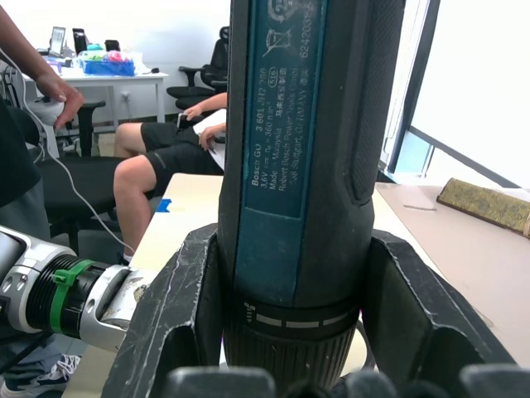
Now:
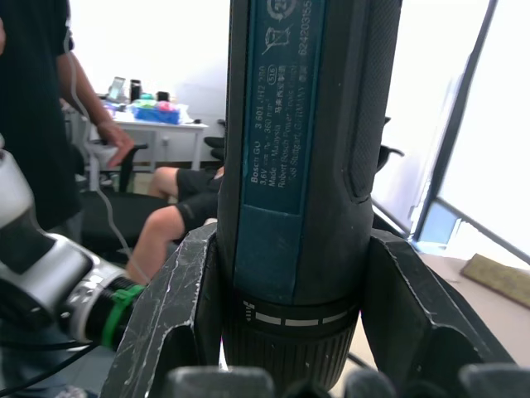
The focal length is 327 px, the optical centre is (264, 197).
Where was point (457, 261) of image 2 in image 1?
[433, 188]
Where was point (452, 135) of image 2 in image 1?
[423, 59]
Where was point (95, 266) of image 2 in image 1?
[28, 248]
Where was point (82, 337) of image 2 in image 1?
[26, 327]
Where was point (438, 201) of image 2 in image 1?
[411, 130]
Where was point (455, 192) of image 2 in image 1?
[428, 119]
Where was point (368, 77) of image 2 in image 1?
on the gripper
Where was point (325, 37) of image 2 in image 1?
on the gripper
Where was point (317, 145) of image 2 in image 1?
on the gripper
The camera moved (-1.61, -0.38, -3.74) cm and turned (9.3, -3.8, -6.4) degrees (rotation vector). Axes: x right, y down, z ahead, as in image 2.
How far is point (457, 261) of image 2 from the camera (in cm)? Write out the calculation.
Match in image 1: (433, 188)
Lens distortion: small
With the camera's turn undone = (433, 188) rotated by (-9.3, 3.8, 6.4) degrees = (461, 263)
Shift in x = 461 - 457 = 4 px, too small to triangulate
Depth ≈ 65.9 cm
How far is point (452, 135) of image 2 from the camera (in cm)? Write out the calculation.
Match in image 1: (423, 59)
Lens distortion: small
With the camera's turn undone = (423, 59) rotated by (-9.3, 3.8, 6.4) degrees = (453, 133)
Shift in y = 133 - 135 = -2 px, too small to triangulate
Depth ≈ 144.3 cm
